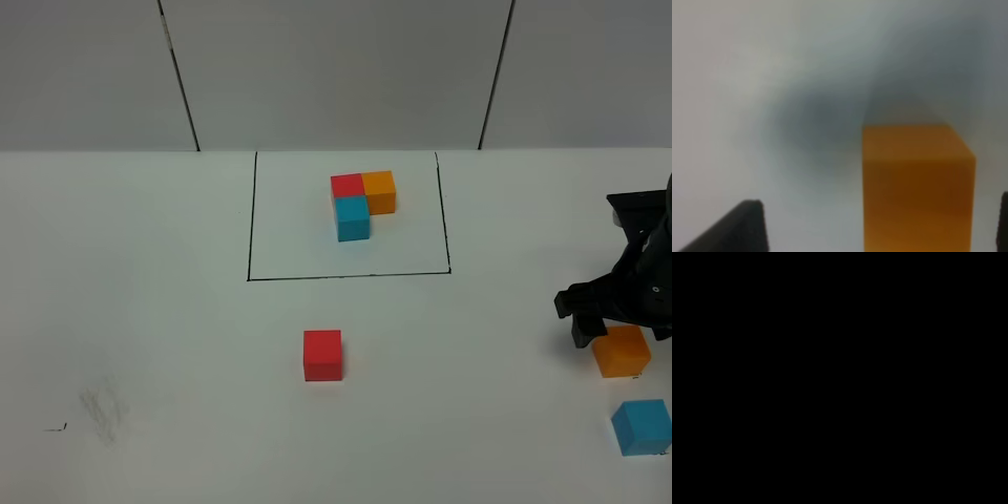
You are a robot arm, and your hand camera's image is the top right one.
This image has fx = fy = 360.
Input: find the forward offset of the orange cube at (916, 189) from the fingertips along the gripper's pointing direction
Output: Around 1.1 centimeters to go.
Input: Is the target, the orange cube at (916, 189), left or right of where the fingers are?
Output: From what I can see, right.
